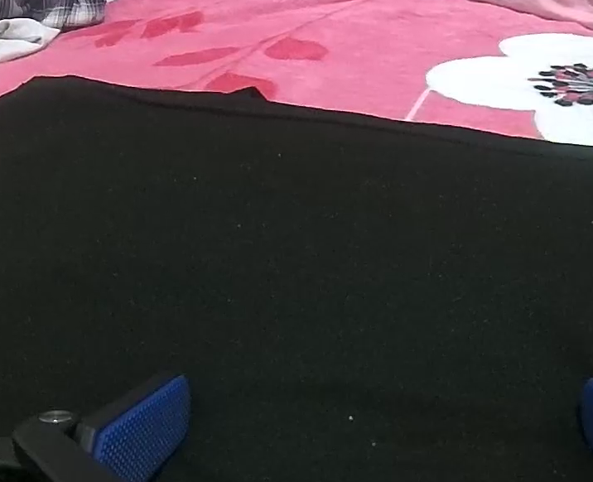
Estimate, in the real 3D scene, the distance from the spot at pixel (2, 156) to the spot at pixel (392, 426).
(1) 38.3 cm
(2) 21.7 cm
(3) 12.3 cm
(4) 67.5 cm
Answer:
2
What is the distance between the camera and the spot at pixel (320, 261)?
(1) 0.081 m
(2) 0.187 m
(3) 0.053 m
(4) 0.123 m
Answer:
2
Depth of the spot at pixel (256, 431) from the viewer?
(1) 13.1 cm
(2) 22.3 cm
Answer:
1
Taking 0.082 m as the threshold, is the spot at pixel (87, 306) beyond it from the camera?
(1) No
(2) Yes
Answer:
2
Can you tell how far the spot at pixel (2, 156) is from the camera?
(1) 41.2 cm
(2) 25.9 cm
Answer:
2
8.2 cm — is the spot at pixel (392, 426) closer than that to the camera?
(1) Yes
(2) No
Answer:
2
